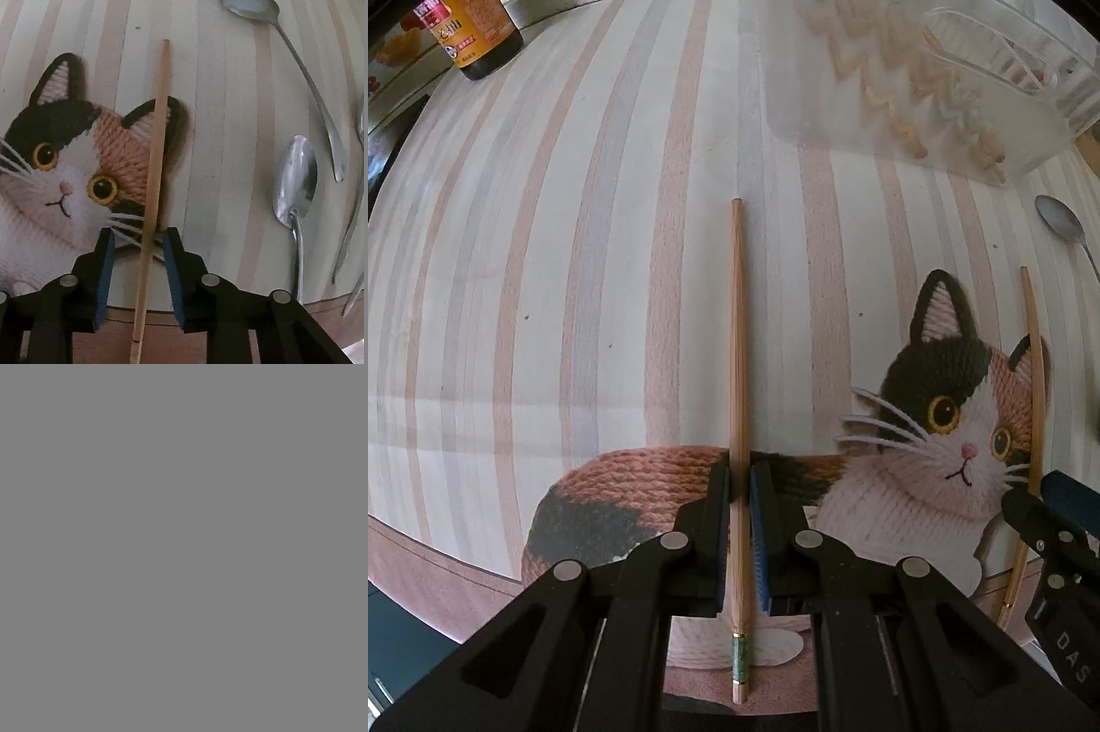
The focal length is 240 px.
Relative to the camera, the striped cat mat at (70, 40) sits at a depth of 0.111 meters.
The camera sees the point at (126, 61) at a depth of 0.117 meters.
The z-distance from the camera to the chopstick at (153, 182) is 0.123 meters.
